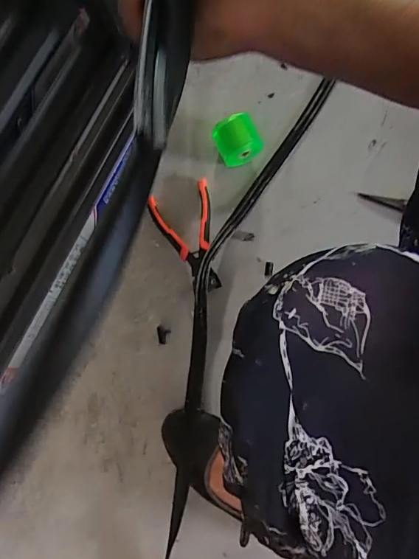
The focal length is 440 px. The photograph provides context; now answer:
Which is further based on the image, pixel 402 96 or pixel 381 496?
pixel 402 96

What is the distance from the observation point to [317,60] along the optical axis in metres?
0.317

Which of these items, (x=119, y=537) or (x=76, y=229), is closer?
(x=119, y=537)

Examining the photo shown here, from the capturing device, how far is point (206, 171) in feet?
2.204

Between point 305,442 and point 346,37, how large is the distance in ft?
0.908

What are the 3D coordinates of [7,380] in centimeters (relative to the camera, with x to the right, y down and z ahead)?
(-27.8, 13.8, 60.1)

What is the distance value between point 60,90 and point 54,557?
0.643 metres

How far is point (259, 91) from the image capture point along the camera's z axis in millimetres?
675

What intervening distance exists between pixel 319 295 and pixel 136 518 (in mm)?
525

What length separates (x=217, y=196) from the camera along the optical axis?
2.143 feet

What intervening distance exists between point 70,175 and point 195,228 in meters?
0.205

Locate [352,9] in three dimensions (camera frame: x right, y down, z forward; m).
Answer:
(0.099, -0.188, 0.304)

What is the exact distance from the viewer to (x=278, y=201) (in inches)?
25.91

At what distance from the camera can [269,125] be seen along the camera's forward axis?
65.1 cm

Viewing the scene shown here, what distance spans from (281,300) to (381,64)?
23.7cm

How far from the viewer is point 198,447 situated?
0.580m

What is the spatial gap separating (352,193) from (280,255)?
14.2 cm

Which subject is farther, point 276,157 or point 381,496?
point 276,157

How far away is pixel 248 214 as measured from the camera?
653 millimetres

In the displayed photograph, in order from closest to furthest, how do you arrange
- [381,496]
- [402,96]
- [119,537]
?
[381,496] → [402,96] → [119,537]

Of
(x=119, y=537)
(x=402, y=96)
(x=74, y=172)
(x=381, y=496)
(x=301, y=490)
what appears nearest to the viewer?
(x=381, y=496)

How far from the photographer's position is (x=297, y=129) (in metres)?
0.668

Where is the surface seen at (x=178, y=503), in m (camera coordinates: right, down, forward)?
(-0.041, 0.296, 0.579)
